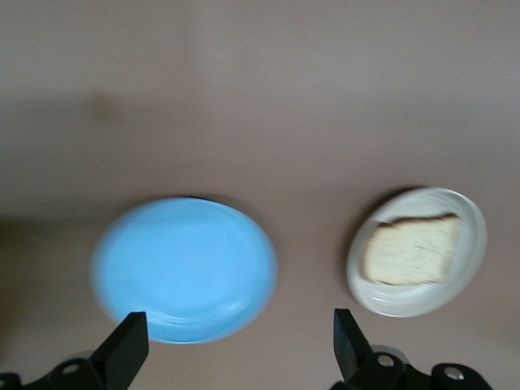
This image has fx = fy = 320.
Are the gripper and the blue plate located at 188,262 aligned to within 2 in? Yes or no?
no
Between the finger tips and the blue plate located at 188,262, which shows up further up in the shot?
the blue plate located at 188,262
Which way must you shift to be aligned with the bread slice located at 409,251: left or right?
right
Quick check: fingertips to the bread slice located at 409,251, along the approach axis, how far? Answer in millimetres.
263
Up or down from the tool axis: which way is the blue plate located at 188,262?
down
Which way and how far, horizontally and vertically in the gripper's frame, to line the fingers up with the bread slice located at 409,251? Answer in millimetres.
210 to the right, then 33 down
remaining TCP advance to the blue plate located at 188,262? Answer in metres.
0.218
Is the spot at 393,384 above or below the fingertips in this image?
below
